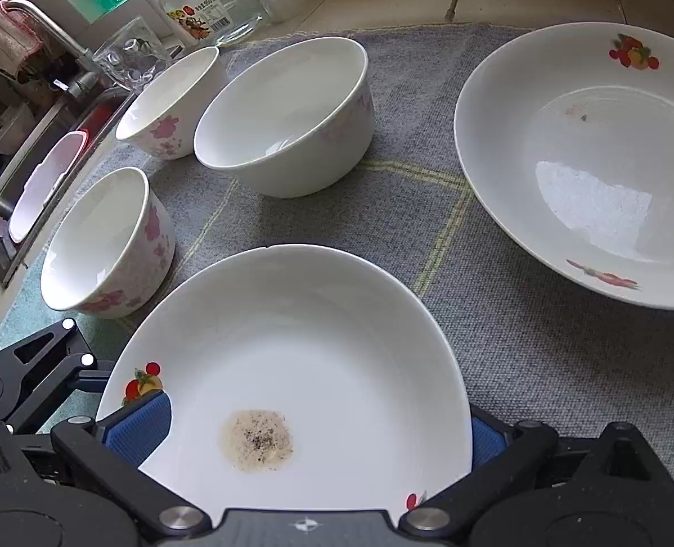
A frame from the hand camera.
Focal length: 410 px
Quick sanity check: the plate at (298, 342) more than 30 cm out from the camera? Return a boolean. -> false
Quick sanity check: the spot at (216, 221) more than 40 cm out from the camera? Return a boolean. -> false
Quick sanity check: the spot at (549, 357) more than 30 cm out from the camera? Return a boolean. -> false
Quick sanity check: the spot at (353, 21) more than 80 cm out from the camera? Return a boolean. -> false
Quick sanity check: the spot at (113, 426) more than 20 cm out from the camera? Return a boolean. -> false
